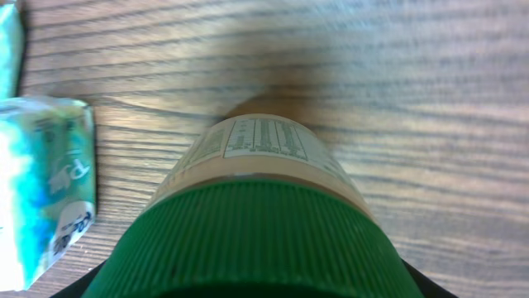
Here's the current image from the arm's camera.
- If the column index for the teal packet seen at [46, 123] were accidentally copied from the green ribbed lid, would it be too large or too small, with columns numbered left to right?
- too large
- From the viewpoint of someone facing the lens, which side is the teal packet seen at [46, 123] on when compared to the green ribbed lid, left or right?
- right
- If a radar at the camera scanned the scene, which of the teal packet seen at [46, 123] or the green ribbed lid would give the shorter echo delay?
- the green ribbed lid
- In a depth image where larger numbers mean farther from the camera, which would have the larger value, the green ribbed lid or the teal packet seen at [46, 123]?
- the teal packet
